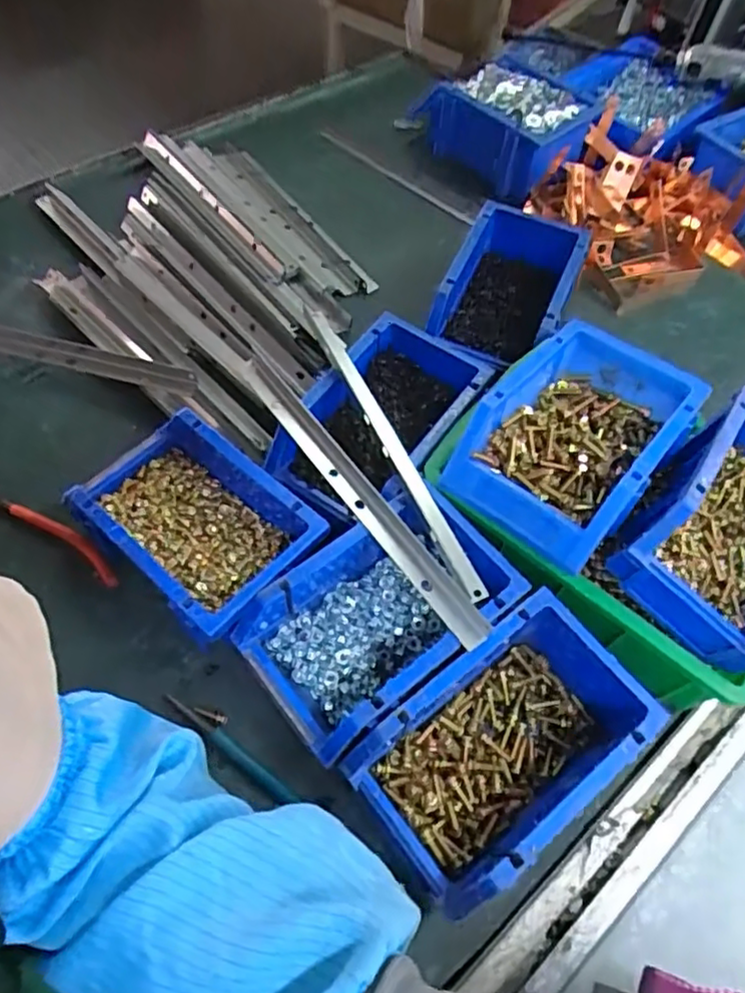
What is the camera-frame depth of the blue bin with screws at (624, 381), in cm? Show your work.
Edge pixels: (632, 345), (507, 531)
Real size parallel to the image plane ≈ 14.7 cm
Apparent size = √((632 - 507)² + (531 - 345)²) = 224 px
Focal length ≈ 640 px
Depth = focal length · real size / apparent size = 640 · 14.7 / 224 = 42.0 cm
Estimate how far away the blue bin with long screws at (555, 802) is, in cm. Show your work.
Edge pixels: (396, 853), (604, 649)
Real size parallel to the image plane ≈ 17.0 cm
Apparent size = √((604 - 396)² + (853 - 649)²) = 291 px
Depth = focal length · real size / apparent size = 640 · 17.0 / 291 = 37.4 cm
